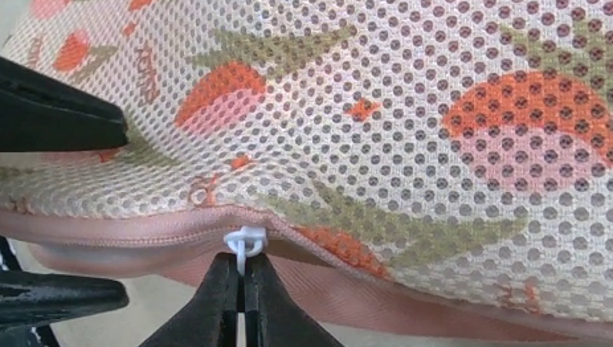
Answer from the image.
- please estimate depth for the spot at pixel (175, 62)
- Approx. 6.0 inches
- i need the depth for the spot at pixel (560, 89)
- Approx. 4.3 inches
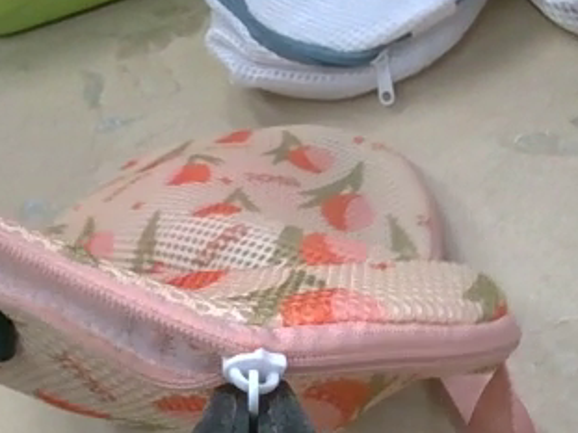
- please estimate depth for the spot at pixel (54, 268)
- Approx. 5.6 inches
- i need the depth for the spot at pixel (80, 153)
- Approx. 18.4 inches
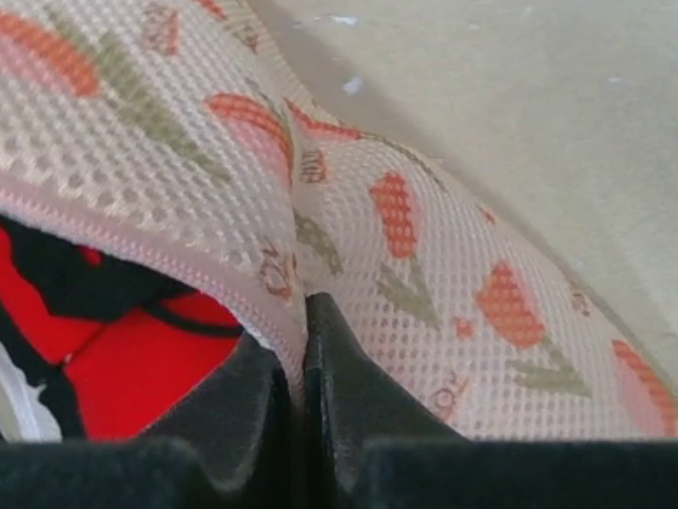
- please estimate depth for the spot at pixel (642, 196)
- Approx. 8.9 inches
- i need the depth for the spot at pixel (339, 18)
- Approx. 9.8 inches
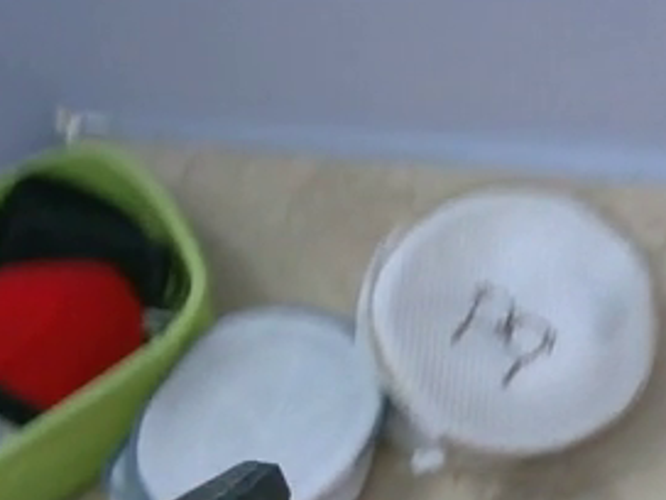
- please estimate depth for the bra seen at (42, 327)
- Approx. 28.3 inches
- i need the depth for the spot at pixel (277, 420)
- Approx. 26.3 inches
